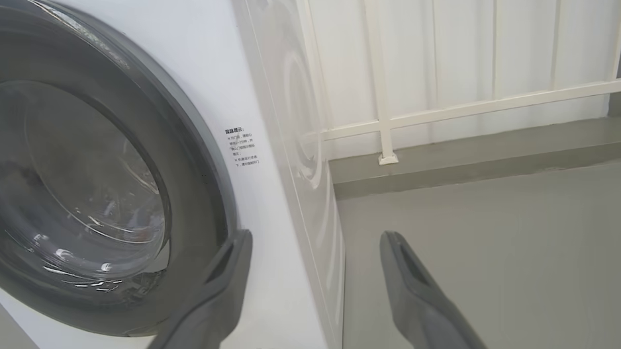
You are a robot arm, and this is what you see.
Please report the distance between the lens and the spot at pixel (519, 62). Give it in cm.
=> 118.0
Depth to the spot at pixel (426, 231), please. Give it in cm.
=> 95.7
What is the distance between the camera and the spot at pixel (309, 330)? Give it in cm.
=> 48.8
Along the viewing direction, how far away is the spot at pixel (31, 167)? Give it in cm.
=> 46.7
